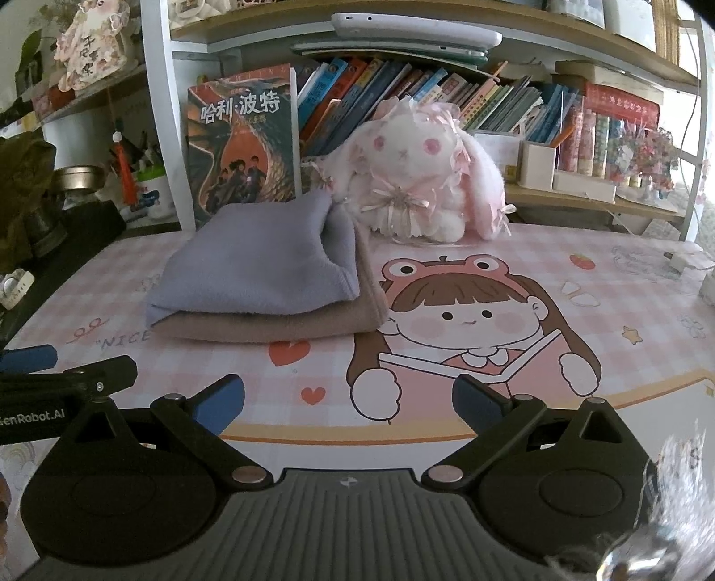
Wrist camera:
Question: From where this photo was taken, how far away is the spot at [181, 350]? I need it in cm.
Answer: 26.5 cm

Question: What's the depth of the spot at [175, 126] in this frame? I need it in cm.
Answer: 39.5 cm

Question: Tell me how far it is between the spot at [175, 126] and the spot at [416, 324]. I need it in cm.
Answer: 42.7 cm

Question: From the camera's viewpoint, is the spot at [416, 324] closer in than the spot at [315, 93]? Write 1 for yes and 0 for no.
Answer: 1

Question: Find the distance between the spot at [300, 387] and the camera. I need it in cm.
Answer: 22.8 cm

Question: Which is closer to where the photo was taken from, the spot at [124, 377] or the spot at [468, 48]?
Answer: the spot at [124, 377]

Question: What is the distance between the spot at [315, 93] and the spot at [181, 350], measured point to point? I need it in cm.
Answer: 40.5 cm

